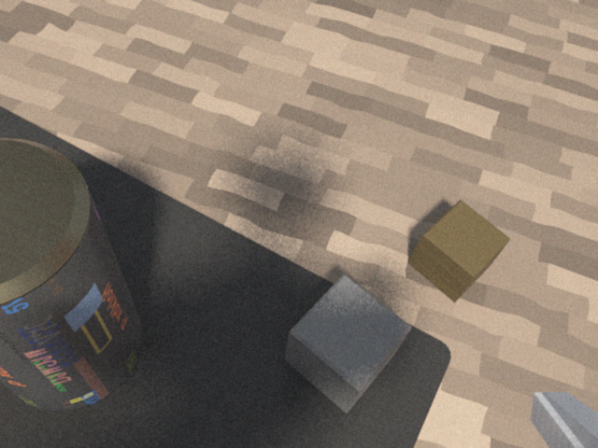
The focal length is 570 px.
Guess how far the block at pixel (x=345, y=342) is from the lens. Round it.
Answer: ~25 centimeters
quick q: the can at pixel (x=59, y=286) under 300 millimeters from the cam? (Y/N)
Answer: Y
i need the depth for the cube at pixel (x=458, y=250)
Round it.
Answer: ~29 centimeters
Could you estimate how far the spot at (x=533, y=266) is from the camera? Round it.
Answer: ~33 centimeters
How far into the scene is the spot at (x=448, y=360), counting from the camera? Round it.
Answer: ~30 centimeters
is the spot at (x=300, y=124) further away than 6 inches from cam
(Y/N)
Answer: Y
